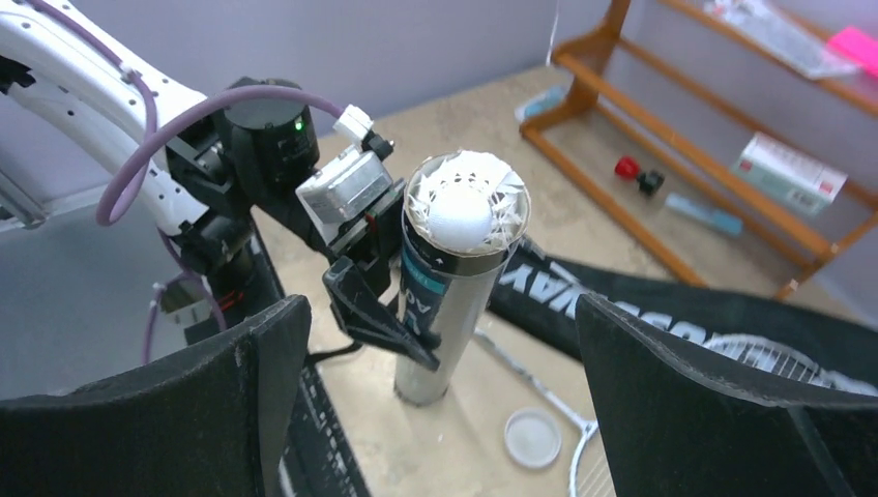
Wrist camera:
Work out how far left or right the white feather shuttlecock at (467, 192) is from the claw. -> Right by 0.010m.
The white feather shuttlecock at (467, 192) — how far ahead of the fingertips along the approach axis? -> 0.062m.
